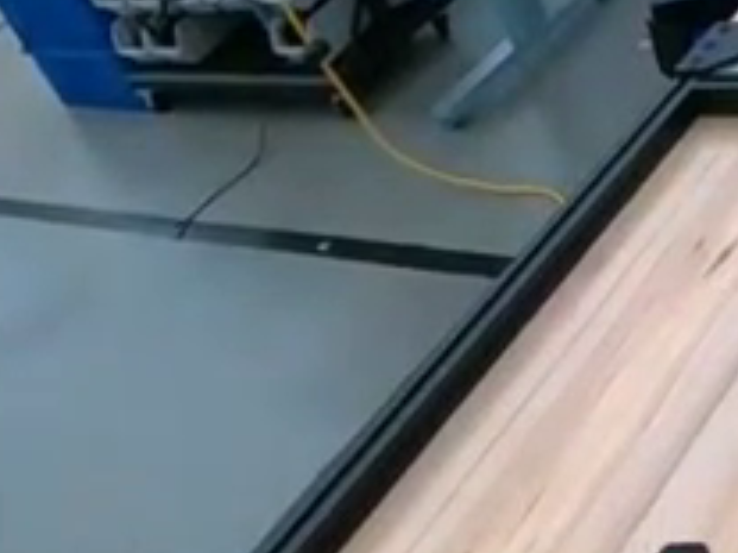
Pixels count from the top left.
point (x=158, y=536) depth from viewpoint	2.10 metres
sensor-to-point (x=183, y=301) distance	2.79 metres
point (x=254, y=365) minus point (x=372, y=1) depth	-0.95 metres
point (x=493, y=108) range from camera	3.03 metres
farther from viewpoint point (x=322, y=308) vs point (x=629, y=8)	point (x=629, y=8)
